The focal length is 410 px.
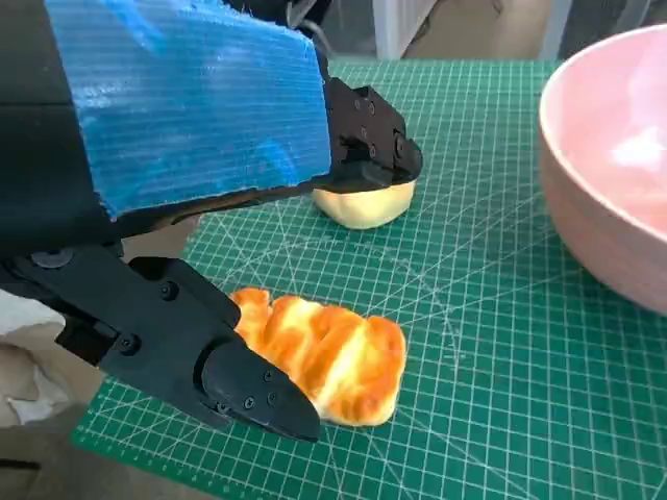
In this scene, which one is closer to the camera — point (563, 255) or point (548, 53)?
point (563, 255)

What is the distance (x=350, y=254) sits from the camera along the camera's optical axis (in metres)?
0.289

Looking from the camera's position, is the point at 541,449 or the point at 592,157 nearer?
the point at 541,449

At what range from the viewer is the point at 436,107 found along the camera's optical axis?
37.7 centimetres

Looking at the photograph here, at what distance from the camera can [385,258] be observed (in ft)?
0.926

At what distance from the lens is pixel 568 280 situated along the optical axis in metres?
0.251

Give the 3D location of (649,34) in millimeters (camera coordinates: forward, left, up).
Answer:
(243, -190, 131)

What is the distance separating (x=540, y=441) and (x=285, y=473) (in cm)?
12.9

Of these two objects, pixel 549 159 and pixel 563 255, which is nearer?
pixel 549 159

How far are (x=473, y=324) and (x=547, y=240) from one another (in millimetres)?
83

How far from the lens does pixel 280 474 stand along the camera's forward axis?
0.686 ft

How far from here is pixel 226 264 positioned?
301 mm

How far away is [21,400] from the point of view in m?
0.659

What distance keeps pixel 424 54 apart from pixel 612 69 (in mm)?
1645

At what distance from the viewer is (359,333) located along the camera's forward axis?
0.663 ft

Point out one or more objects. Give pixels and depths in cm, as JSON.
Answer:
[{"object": "flat glazed bread", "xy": [328, 355], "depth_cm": 19.5}]

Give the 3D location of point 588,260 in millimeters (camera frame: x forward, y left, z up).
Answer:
(203, -128, -4)

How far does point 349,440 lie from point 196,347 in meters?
0.155
